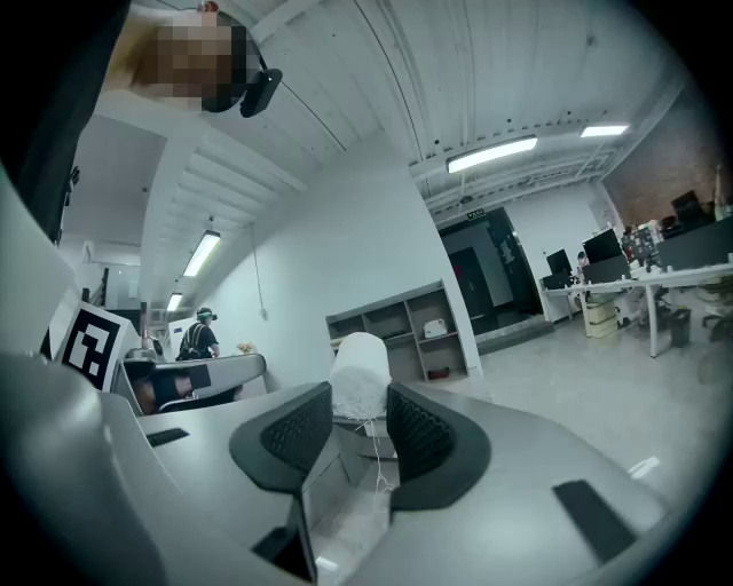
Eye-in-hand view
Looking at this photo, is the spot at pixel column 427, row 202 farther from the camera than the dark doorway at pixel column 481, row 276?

no

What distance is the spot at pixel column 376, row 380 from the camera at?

The depth is 101 mm.

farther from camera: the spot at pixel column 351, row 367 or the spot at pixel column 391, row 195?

The spot at pixel column 391, row 195 is more distant.

